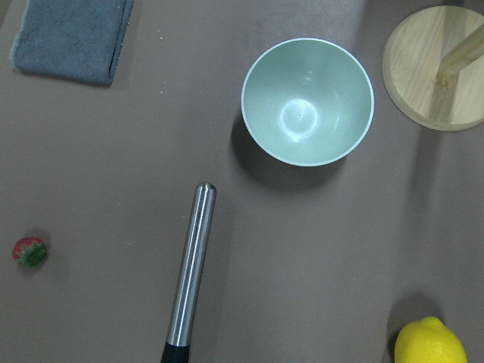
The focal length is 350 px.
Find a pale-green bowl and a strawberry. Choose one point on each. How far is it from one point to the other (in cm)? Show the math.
Pale-green bowl: pixel (308, 101), depth ≈ 39.8 cm
Strawberry: pixel (29, 252), depth ≈ 36.9 cm
Offset across the image ≈ 34.3 cm
Depth offset = 39.8 − 36.9 = 2.9 cm
Straight-line distance = √(offset across the image² + depth offset²) = √(34.3² + 2.9²) = 34.4 cm
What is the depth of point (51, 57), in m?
0.409
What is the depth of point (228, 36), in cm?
42.1
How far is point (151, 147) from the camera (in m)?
0.407
